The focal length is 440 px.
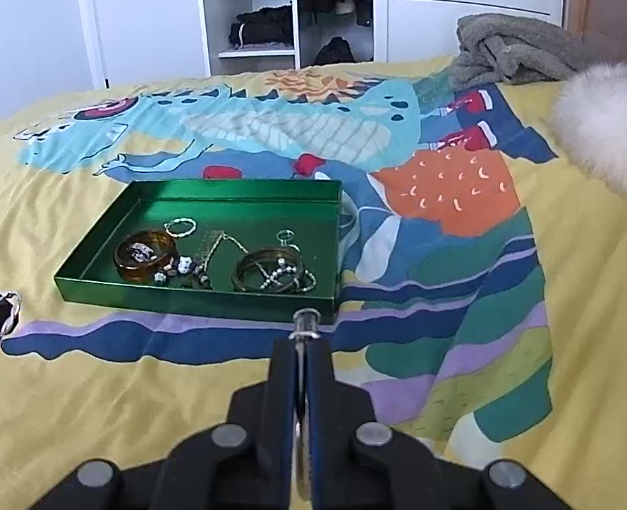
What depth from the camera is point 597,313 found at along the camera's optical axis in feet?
0.799

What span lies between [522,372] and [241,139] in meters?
0.621

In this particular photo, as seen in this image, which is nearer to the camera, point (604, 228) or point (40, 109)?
point (604, 228)

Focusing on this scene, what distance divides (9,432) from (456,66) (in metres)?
0.948

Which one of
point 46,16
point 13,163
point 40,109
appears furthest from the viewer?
point 46,16

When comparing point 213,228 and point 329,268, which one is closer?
point 329,268

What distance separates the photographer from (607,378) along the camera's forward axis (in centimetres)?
20.3

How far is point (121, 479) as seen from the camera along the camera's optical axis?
6.1cm

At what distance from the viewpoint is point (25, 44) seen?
1816 millimetres

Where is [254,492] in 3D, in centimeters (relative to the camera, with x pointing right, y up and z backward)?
(-0.9, -4.0, -6.4)

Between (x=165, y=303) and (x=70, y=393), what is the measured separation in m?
0.130

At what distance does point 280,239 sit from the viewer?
506 mm

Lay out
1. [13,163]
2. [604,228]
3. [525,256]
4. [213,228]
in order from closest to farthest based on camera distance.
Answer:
[604,228], [525,256], [213,228], [13,163]

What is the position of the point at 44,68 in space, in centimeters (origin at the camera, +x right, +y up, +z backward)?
(-158.0, 108.0, -200.8)

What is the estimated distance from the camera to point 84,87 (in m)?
2.398

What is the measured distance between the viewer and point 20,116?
3.793ft

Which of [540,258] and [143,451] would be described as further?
[540,258]

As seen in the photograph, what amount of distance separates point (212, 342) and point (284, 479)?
1.086 feet

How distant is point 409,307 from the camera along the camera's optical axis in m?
0.392

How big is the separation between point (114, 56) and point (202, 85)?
65.66 inches

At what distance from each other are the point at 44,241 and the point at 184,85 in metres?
0.857

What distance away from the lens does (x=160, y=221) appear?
0.550 m

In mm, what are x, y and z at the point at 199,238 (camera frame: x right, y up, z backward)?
(-138, 20, -513)
